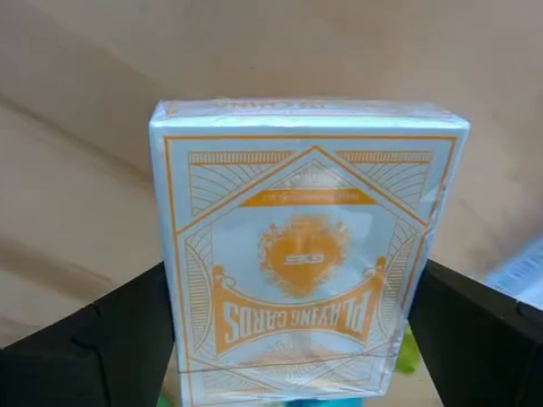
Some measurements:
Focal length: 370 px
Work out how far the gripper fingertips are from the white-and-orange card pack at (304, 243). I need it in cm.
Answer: 2.8
